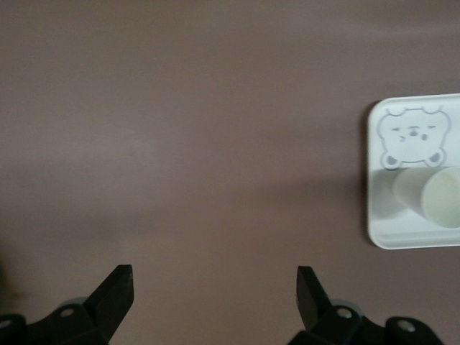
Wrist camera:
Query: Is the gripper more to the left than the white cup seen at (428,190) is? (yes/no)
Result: Yes.
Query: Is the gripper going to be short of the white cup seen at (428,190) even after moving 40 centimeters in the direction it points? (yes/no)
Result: No.
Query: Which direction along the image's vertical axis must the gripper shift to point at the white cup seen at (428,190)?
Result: It's up.
